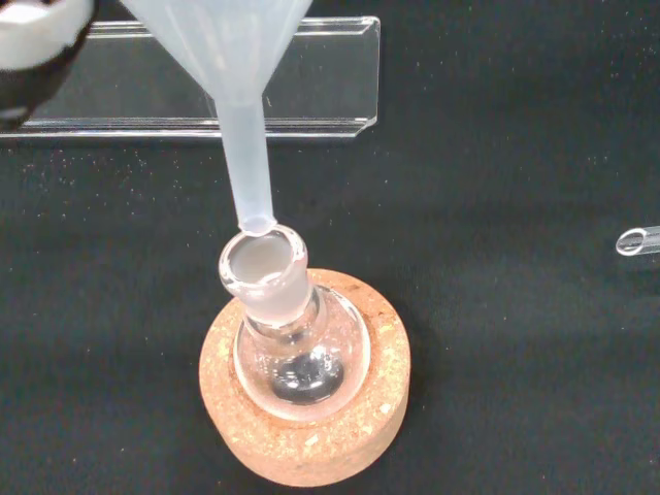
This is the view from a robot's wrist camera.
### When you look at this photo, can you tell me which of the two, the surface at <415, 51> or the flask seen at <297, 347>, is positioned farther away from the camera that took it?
The surface at <415, 51> is deeper.

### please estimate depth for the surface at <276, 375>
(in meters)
I'd estimate 0.215m.

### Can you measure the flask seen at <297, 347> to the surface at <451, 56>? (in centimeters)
Best guess: 24.1cm.

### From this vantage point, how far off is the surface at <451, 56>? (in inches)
I'd say 14.9in.

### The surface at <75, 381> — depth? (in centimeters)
26.4cm.

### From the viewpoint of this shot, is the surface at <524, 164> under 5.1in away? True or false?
False.

